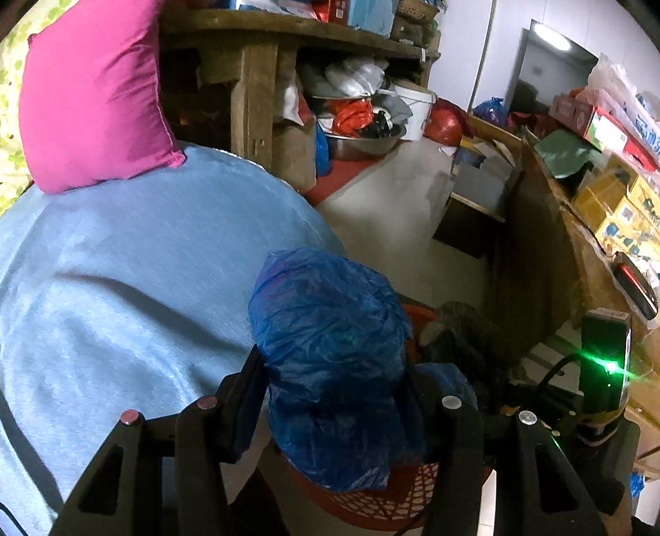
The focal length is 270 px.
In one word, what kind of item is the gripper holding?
Bag
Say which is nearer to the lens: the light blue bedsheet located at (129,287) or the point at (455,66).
The light blue bedsheet located at (129,287).
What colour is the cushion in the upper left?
The cushion is bright pink.
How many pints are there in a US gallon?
There are eight US pints in a US gallon.
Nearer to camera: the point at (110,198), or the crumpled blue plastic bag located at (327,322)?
The crumpled blue plastic bag located at (327,322).
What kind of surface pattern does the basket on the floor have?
It has an open lattice pattern with many small holes.
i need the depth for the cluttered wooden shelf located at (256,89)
Roughly 468 millimetres.
